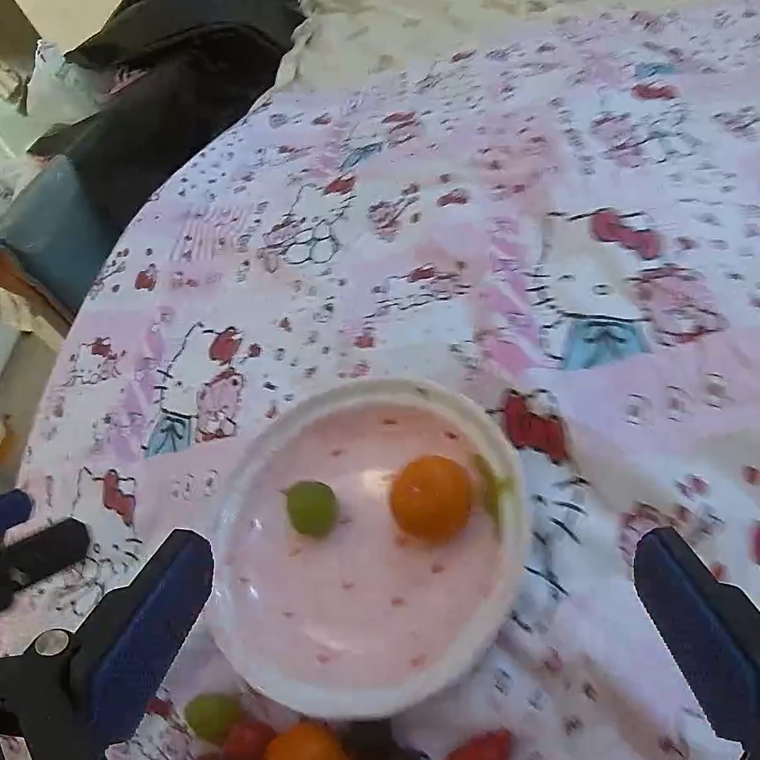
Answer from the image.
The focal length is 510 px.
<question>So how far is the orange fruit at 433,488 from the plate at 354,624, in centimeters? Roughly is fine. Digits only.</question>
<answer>9</answer>
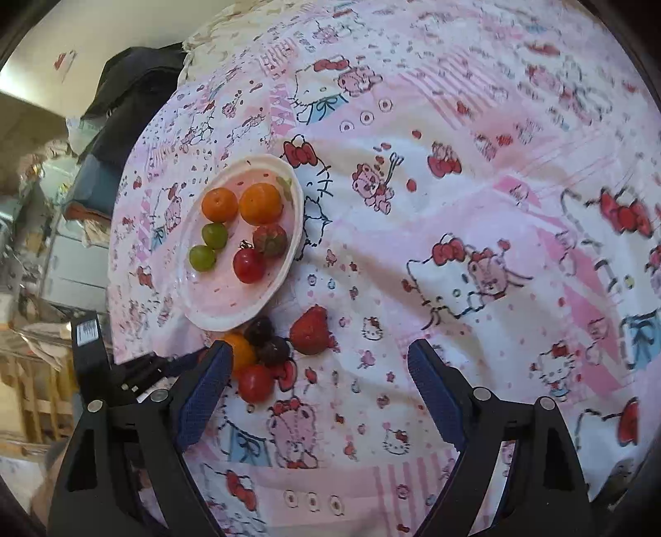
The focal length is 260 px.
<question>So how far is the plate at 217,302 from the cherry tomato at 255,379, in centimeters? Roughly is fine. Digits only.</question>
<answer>11</answer>
